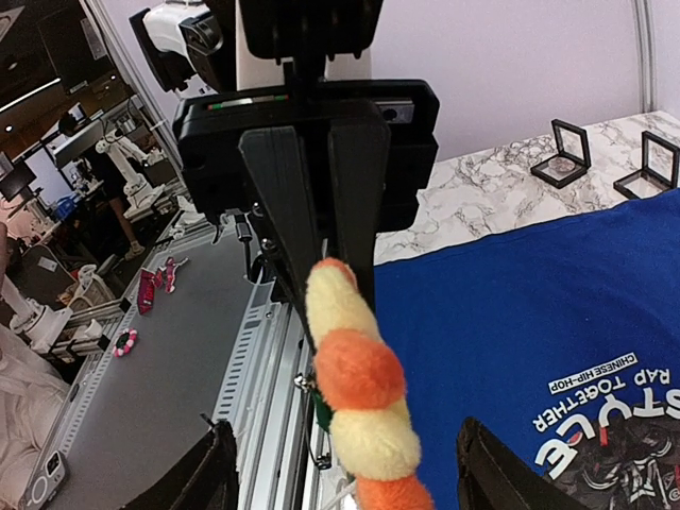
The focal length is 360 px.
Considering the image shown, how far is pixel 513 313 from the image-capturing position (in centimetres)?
35.4

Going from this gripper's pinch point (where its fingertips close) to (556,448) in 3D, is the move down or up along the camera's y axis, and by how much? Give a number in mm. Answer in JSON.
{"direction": "down", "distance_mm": 109}

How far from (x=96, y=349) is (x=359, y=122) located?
804mm

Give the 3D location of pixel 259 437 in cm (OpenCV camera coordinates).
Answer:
(-9.4, 21.2, 37.5)

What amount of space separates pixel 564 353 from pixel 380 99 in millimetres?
301

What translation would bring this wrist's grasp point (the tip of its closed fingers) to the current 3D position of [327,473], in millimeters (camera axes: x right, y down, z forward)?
(-14, 156, 209)

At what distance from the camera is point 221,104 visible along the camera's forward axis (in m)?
0.117

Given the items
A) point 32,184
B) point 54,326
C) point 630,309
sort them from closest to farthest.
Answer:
point 630,309 → point 54,326 → point 32,184

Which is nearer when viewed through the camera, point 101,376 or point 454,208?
point 454,208

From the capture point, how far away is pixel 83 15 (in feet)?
1.890

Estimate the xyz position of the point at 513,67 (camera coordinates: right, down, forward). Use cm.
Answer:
(32.2, -34.8, 56.4)

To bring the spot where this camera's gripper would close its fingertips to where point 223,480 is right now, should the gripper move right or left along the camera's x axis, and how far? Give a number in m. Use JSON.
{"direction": "left", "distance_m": 0.031}

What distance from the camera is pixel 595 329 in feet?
0.964

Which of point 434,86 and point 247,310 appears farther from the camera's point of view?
point 434,86

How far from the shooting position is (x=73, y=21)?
22.23 inches

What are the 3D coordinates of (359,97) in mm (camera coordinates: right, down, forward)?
(7, -59, 128)

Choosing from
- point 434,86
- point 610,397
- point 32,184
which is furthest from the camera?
point 32,184

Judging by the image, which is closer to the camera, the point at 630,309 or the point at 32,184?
the point at 630,309

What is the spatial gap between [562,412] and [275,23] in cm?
33.6

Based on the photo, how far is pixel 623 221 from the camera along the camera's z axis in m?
0.367

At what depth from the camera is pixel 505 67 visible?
1.858 feet

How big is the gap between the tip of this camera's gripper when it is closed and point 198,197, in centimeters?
10.6

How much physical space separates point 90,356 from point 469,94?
962mm

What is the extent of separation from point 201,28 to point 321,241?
20.2 cm

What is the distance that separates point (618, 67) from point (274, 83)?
764mm

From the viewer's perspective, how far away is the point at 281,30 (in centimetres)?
7.8

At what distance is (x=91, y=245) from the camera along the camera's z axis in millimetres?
3274
